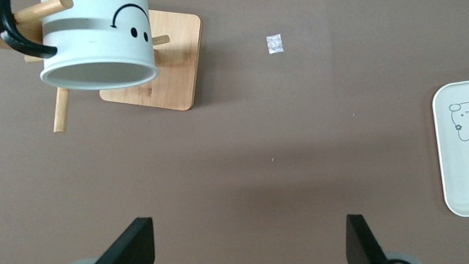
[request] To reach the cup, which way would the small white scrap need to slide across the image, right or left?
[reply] Left
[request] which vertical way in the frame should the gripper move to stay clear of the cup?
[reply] Down
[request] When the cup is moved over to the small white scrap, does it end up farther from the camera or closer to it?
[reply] Farther
